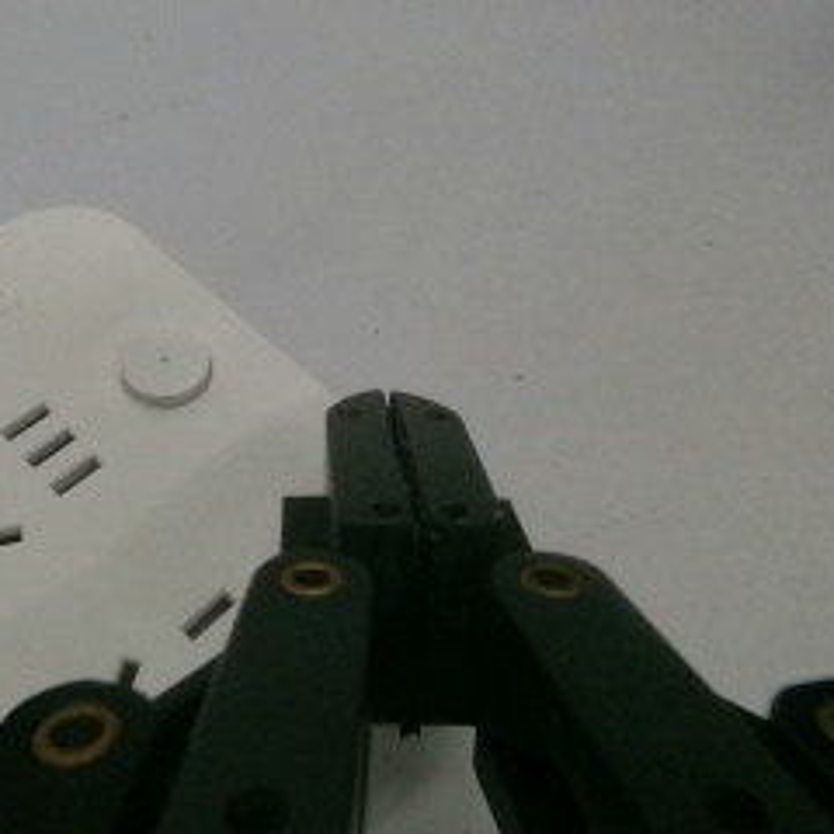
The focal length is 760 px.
required jaw opening for the round button = 0.014 m
the white power strip located at (x=50, y=425) ↔ the round button located at (x=168, y=356) distance = 0.021 m
